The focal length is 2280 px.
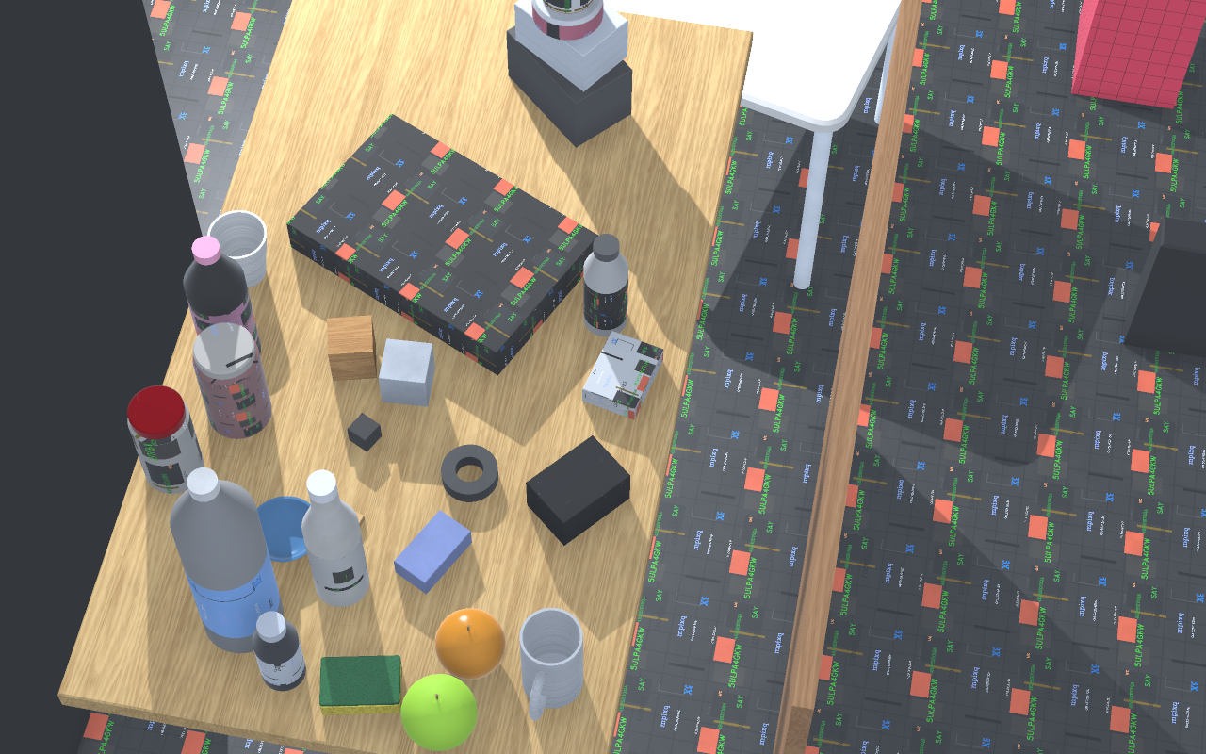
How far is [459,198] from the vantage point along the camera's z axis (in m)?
2.73

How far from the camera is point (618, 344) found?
8.700 ft

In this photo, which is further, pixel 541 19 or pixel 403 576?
pixel 541 19

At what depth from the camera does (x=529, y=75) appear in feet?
9.29

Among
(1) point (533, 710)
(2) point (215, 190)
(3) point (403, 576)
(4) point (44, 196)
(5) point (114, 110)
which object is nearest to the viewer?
(1) point (533, 710)

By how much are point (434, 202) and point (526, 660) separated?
0.63m

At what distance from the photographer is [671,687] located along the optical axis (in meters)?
3.47

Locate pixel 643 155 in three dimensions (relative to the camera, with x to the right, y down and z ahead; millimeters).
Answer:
(50, -273, 2826)

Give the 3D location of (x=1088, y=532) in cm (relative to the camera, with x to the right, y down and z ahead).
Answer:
(76.7, 24.6, 360.6)

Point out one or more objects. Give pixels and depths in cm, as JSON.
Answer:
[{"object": "box", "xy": [443, 242], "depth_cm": 269.6}, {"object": "bottle", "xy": [605, 286], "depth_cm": 259.8}]

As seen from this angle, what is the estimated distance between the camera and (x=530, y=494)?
8.323 feet

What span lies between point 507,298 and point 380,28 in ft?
1.57

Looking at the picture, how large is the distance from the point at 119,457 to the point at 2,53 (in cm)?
86.9

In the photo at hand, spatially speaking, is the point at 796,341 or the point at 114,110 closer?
the point at 114,110

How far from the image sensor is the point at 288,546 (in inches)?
100.02

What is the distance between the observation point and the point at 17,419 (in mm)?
2913

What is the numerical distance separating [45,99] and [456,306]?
0.61 metres

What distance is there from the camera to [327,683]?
2427mm
